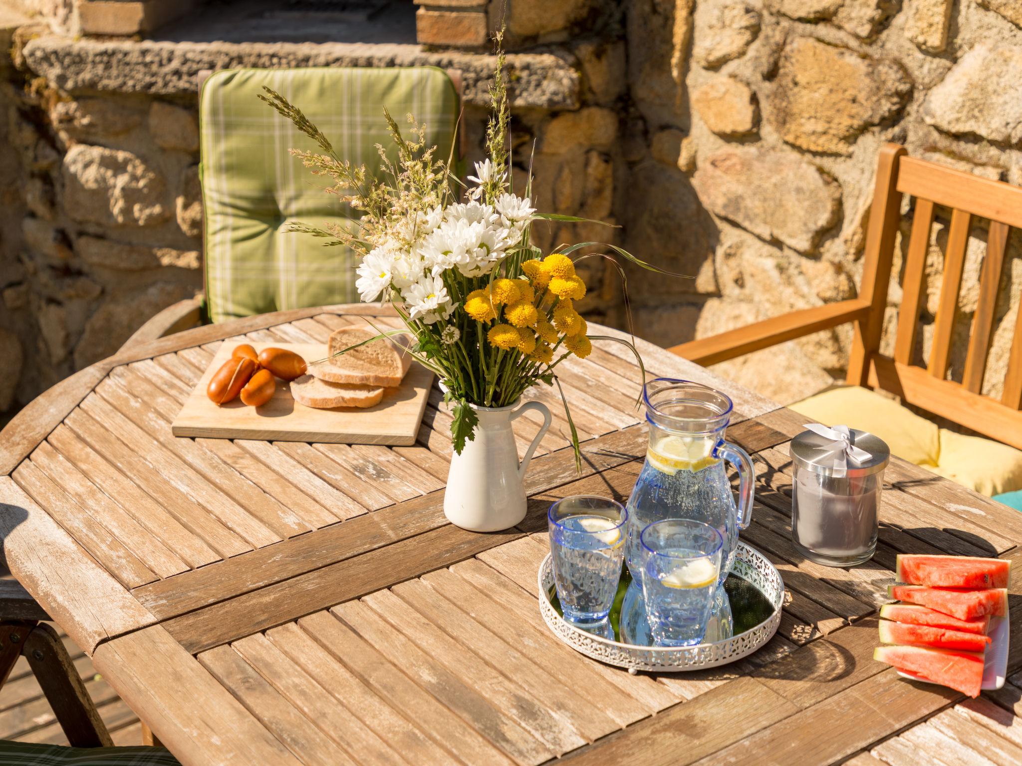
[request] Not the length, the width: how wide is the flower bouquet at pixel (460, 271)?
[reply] about 0.3 m
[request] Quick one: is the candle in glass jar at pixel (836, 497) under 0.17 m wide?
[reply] yes
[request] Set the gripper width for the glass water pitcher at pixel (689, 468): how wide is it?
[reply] about 0.1 m
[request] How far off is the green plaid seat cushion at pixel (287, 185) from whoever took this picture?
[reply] about 2.6 m
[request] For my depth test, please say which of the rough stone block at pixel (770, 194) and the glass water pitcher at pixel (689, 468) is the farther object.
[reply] the rough stone block
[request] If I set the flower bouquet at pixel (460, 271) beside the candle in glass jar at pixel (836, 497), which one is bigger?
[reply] the flower bouquet
